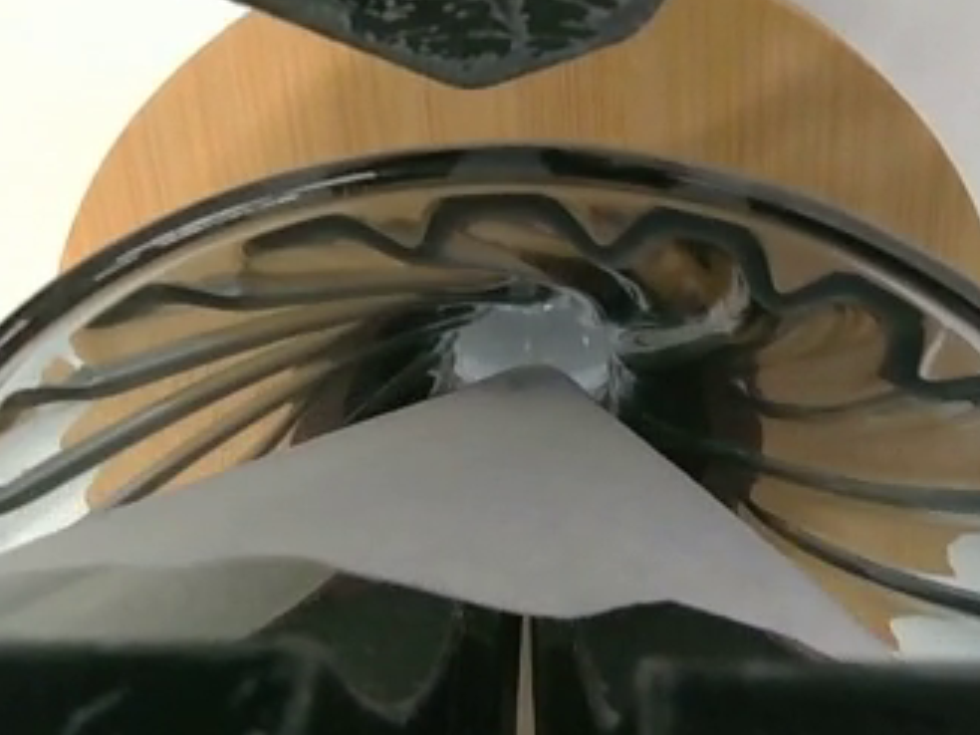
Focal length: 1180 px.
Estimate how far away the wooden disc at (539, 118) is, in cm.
13.2
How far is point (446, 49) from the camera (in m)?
0.06
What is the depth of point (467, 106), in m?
0.13
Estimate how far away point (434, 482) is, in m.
0.11
